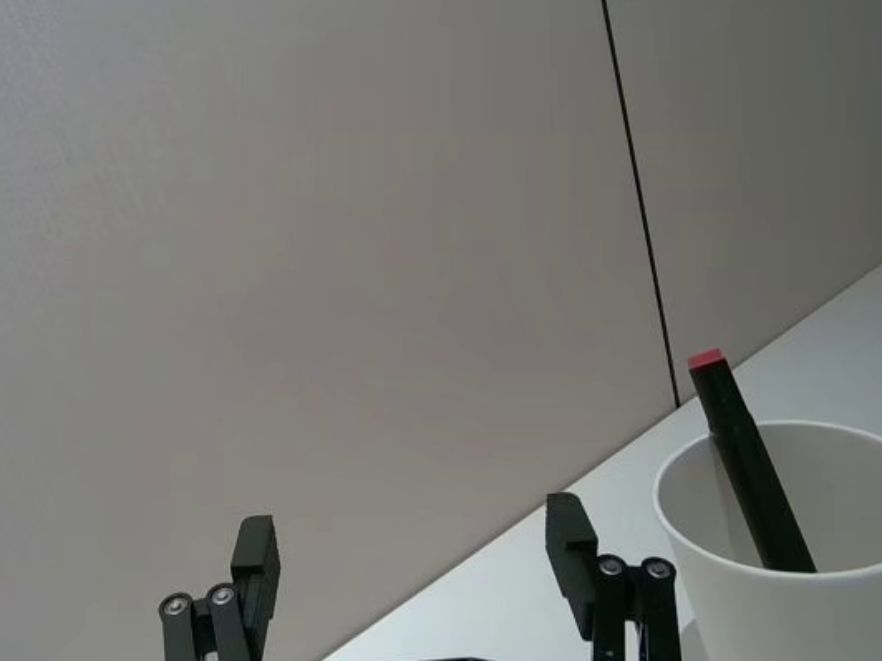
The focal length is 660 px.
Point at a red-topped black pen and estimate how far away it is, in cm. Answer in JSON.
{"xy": [748, 459], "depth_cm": 24.9}
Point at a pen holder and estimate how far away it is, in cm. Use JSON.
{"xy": [806, 587], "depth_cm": 19.6}
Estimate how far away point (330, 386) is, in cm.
35.8
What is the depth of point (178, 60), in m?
0.300
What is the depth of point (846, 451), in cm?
24.4
